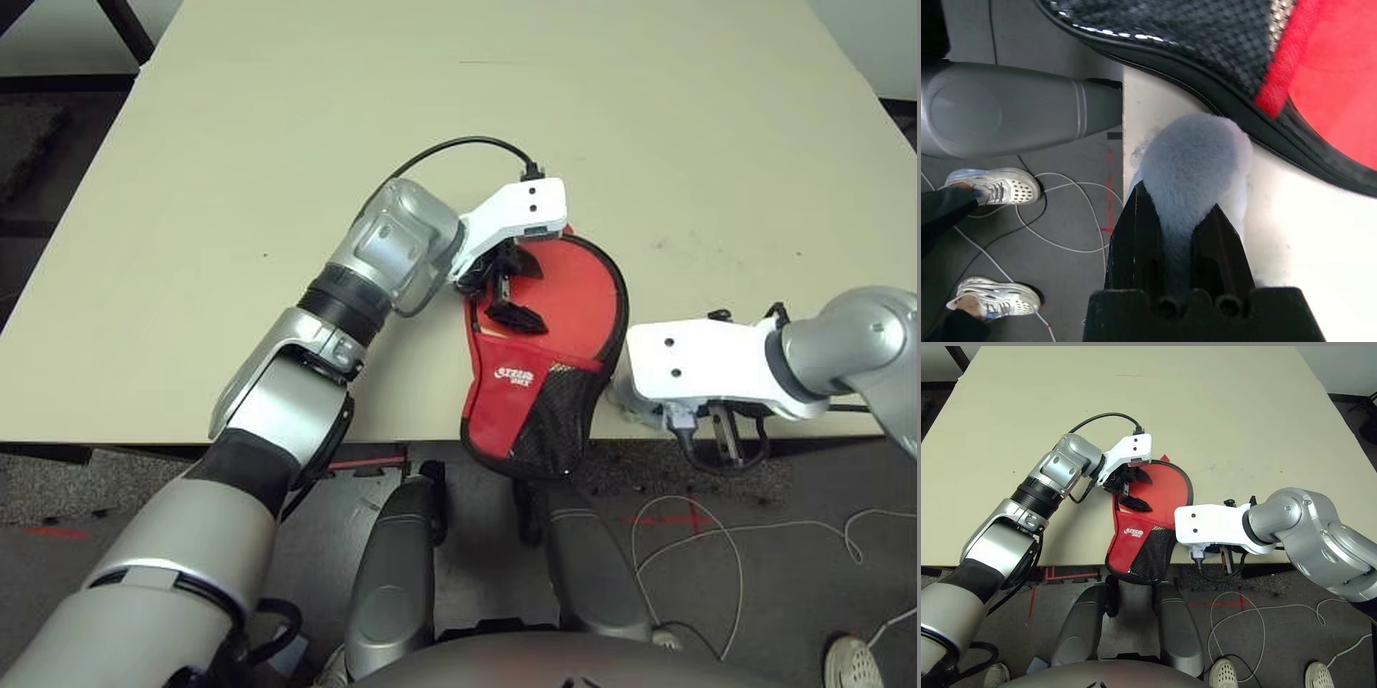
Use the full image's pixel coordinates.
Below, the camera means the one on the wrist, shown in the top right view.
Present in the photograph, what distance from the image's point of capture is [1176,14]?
4.48 inches

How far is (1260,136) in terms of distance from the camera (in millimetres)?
134

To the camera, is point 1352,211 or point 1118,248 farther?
point 1352,211

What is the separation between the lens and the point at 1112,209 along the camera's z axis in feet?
3.07

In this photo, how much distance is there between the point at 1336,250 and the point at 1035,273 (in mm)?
1050

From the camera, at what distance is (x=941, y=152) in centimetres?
24.1

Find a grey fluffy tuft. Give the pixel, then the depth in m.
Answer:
[1195, 153], 0.105 m

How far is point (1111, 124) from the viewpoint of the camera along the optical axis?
0.40 metres

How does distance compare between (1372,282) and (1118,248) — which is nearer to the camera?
(1118,248)

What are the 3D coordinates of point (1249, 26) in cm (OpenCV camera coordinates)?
(4.3, -5.9, 11.4)

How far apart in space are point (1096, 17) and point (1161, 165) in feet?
0.22

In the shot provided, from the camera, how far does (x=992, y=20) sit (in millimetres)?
797

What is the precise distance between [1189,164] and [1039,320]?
47.66 inches

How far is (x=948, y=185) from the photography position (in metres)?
0.84

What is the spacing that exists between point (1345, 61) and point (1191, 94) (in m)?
0.07

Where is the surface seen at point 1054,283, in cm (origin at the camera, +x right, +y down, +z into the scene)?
(-33.0, 41.2, 101.7)

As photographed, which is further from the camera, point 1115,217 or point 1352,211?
point 1115,217

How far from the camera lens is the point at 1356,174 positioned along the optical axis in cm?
13.6
